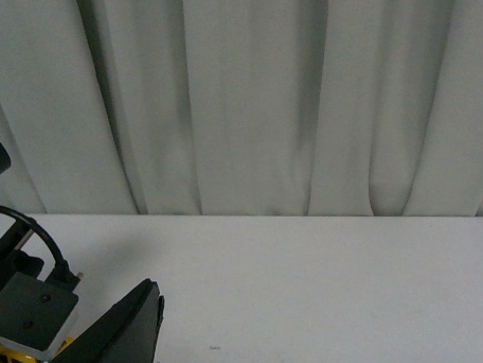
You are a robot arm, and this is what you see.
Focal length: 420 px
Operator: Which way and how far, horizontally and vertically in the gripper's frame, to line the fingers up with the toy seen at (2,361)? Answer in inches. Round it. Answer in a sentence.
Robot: To line the gripper up with the toy seen at (2,361) in its own frame, it should move 10 inches to the left and 9 inches down.
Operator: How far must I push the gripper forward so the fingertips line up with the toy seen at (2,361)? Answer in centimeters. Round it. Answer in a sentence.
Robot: The along-axis distance from the fingertips to the toy seen at (2,361) works out to 16 centimeters.
